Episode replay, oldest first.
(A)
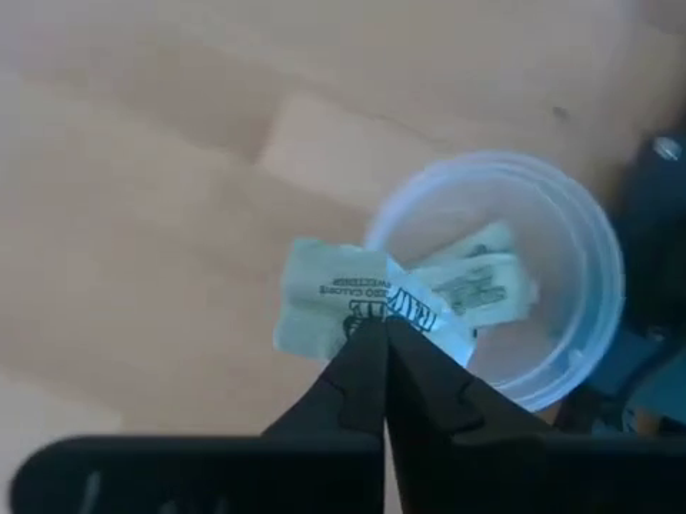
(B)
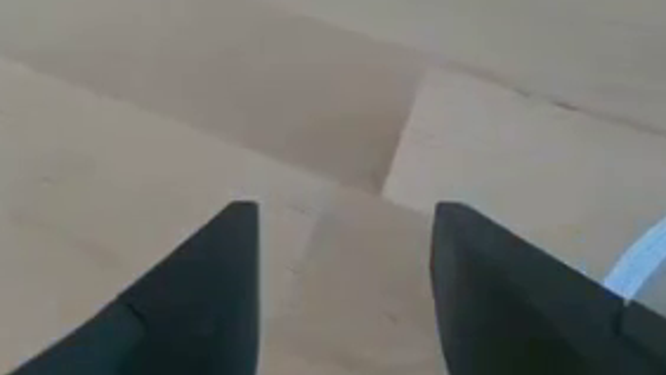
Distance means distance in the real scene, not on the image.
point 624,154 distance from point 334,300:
3.9 in.
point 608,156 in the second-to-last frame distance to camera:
9.5 in.
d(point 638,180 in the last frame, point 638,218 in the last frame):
0.4 in.
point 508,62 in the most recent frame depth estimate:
9.5 in.
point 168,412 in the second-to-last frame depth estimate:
9.2 in.
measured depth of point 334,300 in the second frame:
9.5 in.
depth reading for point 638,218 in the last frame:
9.2 in.
